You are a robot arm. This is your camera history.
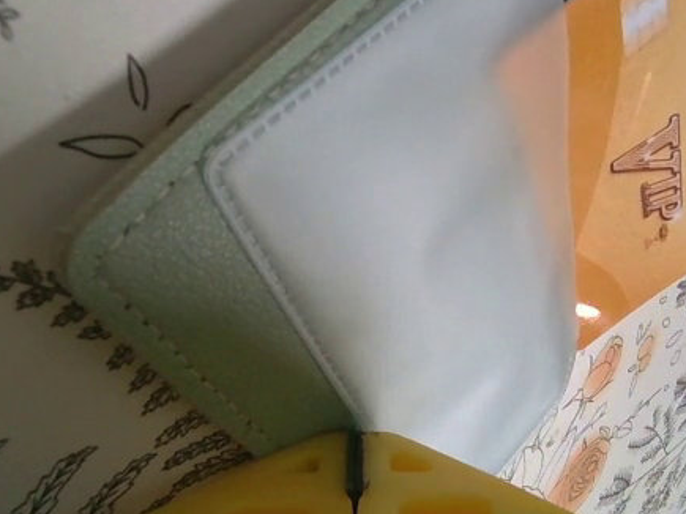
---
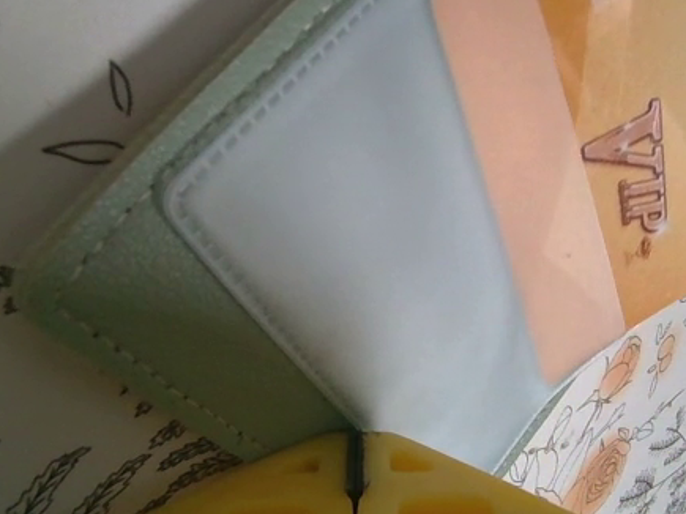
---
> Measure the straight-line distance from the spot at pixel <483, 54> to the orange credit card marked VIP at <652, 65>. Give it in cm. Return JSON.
{"estimate_cm": 3.1}
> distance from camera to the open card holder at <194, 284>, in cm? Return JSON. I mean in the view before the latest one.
{"estimate_cm": 6.5}
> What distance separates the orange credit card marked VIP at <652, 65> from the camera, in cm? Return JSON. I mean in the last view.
{"estimate_cm": 8.9}
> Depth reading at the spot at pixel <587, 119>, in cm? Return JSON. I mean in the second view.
{"estimate_cm": 8.9}
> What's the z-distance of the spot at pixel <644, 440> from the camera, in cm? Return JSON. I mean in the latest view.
{"estimate_cm": 19.1}
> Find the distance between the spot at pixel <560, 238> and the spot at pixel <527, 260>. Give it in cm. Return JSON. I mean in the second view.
{"estimate_cm": 0.7}
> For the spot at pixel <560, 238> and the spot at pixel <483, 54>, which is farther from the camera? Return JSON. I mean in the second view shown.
{"estimate": "spot at pixel <560, 238>"}
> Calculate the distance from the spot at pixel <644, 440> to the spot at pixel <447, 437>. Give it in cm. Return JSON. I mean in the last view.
{"estimate_cm": 11.6}
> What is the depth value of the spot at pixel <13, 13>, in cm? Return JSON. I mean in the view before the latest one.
{"estimate_cm": 5.0}
